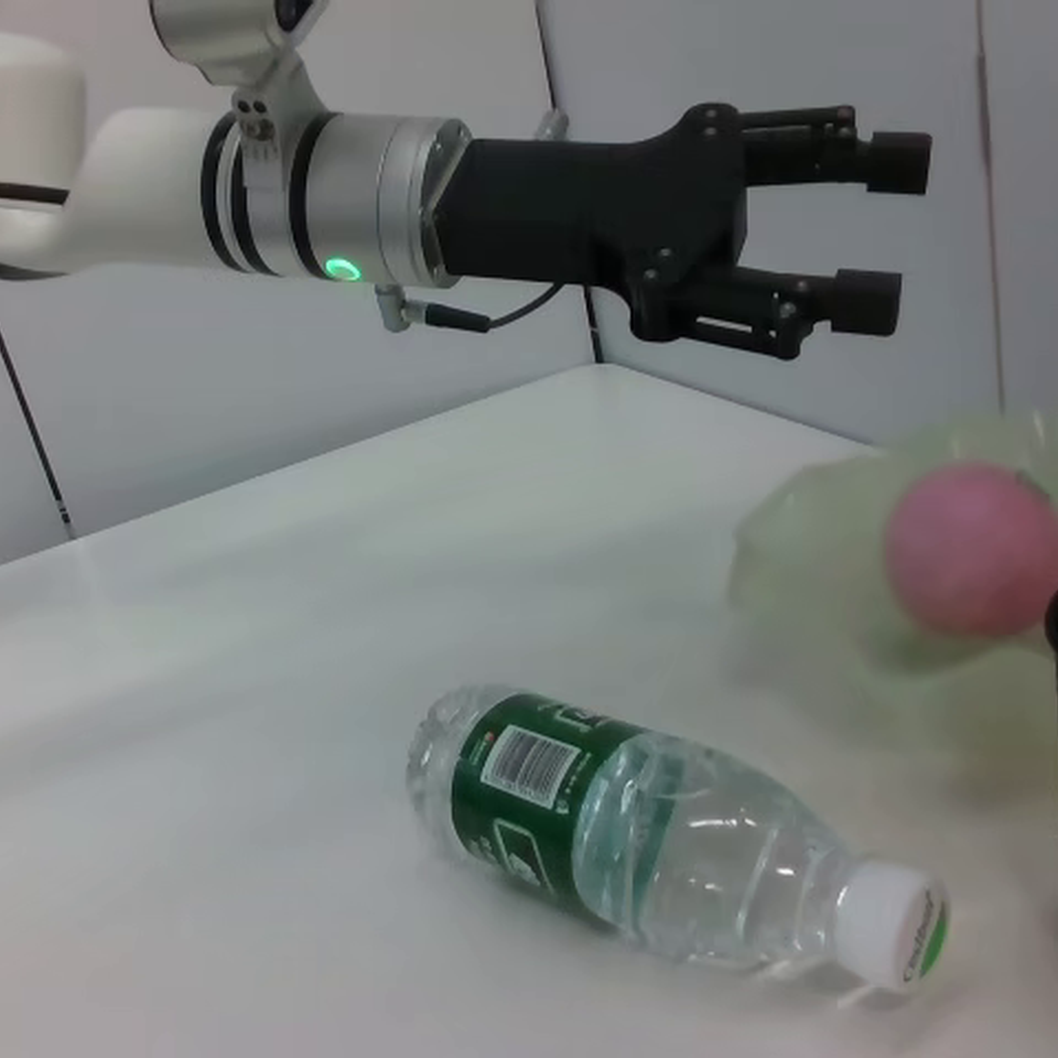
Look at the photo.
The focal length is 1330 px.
<question>Tell me how far into the scene the bottle sits, measured from the camera. Answer in a sentence.</question>
<answer>The estimated depth of the bottle from the camera is 39.3 cm.</answer>
<question>Determine whether the bottle is wider than 20 cm. True or false?</question>
<answer>false</answer>
<question>What is the direct line distance between the bottle at x=657, y=849 and the plate at x=823, y=552? Answer in a sentence.</question>
<answer>Measured point to point, the bottle and the plate are 21.6 cm apart.</answer>
<question>How much length does the bottle have? Answer in a sentence.</question>
<answer>The estimate for the length of the bottle is 18.5 cm.</answer>
